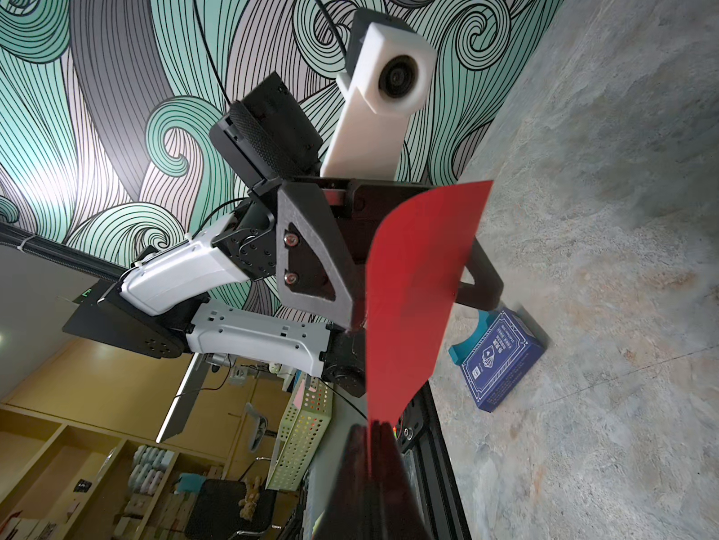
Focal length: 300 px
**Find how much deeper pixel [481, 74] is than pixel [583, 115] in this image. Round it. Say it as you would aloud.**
twenty-four centimetres

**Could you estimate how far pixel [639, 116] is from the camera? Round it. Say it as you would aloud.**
twenty-eight centimetres

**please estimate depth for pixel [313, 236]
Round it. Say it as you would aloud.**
fifteen centimetres

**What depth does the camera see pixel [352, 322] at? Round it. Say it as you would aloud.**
thirteen centimetres

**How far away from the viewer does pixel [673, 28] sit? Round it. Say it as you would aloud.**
twenty-eight centimetres

